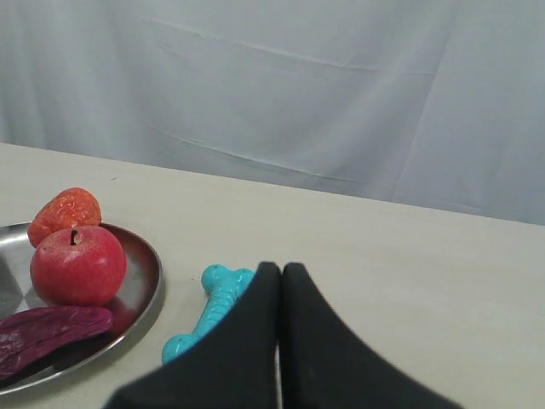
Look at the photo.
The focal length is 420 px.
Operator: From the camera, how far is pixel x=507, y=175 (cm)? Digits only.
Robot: 97.1
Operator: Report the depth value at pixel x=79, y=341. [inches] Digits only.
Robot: 14.4
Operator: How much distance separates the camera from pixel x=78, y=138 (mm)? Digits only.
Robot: 1097
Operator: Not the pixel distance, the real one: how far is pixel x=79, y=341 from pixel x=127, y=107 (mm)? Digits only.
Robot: 823
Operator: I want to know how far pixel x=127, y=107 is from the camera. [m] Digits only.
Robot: 1.087
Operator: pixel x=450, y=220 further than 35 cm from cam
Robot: yes
